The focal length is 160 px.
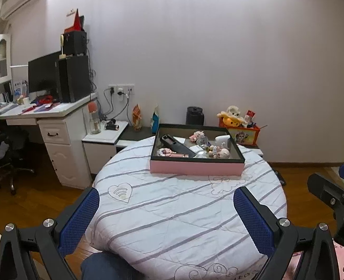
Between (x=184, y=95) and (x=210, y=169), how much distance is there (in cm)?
104.0

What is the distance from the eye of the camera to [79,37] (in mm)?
960

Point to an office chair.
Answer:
(9, 157)

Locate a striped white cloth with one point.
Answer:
[181, 218]

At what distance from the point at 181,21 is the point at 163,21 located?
0.505ft

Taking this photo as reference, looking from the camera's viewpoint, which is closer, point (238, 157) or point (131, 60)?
point (238, 157)

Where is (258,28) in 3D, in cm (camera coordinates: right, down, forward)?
(79.0, -100.5, 104.9)

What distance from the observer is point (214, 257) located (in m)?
0.243

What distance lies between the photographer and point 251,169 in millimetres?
497

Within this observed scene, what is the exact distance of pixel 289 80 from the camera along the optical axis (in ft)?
4.037

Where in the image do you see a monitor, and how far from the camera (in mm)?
(45,78), 1157 mm

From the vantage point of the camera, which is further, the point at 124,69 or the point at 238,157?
the point at 124,69

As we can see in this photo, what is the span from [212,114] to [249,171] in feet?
3.361

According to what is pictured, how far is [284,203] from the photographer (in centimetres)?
35.9

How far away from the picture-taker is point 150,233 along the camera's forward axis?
0.292 meters

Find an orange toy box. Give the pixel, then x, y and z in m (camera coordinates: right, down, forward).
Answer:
(243, 133), at (0.591, -0.051, 1.250)

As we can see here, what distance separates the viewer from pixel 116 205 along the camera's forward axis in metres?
0.352

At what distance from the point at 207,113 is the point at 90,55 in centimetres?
122.5

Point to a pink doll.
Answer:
[221, 152]

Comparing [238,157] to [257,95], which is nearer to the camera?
[238,157]

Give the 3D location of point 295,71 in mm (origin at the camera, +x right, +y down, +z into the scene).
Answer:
(1260, -687, 1178)

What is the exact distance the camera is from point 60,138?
998mm

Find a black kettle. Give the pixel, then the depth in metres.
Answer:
(194, 115), 1.303 metres
